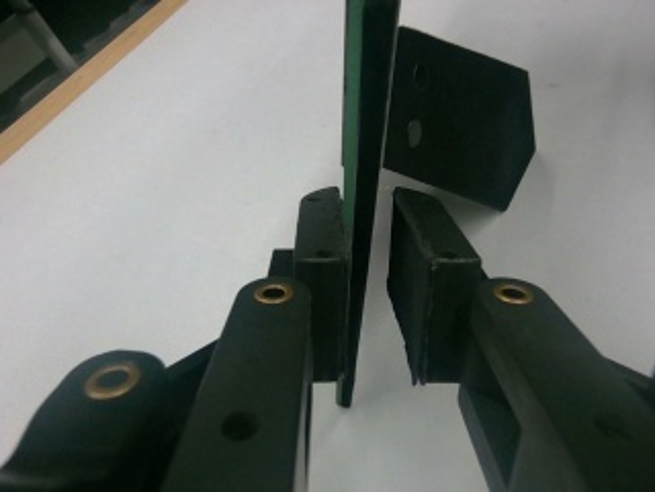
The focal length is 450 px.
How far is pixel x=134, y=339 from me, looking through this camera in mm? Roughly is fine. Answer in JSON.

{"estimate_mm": 223}

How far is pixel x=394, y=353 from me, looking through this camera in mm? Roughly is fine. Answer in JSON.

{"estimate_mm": 186}

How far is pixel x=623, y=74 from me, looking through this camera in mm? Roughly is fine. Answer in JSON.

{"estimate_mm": 254}

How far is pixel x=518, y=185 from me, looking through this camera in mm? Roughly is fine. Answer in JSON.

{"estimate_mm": 221}

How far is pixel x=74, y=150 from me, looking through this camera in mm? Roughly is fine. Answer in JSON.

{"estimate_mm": 343}

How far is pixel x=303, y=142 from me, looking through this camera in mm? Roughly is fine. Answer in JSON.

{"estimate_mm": 285}

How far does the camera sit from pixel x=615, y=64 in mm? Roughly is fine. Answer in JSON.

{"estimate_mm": 260}

